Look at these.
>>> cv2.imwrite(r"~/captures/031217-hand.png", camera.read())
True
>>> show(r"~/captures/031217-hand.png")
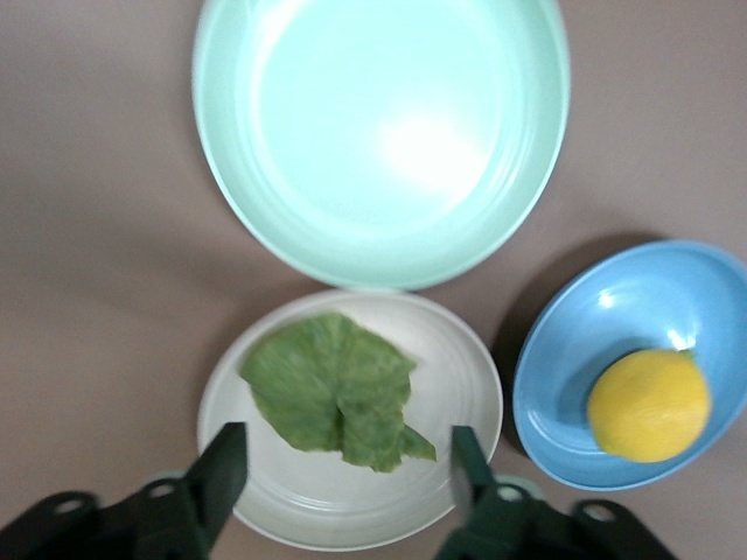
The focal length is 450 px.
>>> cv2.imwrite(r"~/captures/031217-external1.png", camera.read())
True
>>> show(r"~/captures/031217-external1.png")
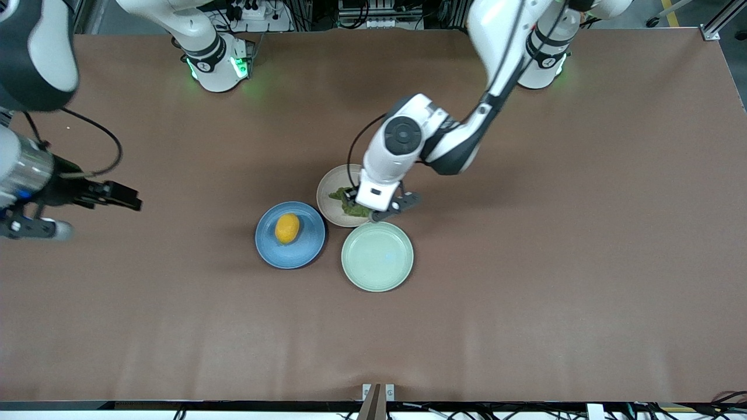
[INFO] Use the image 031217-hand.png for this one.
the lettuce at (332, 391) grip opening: 98 mm
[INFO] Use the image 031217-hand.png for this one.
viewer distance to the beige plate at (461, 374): 308 mm
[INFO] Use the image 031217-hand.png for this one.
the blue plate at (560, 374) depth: 328 mm
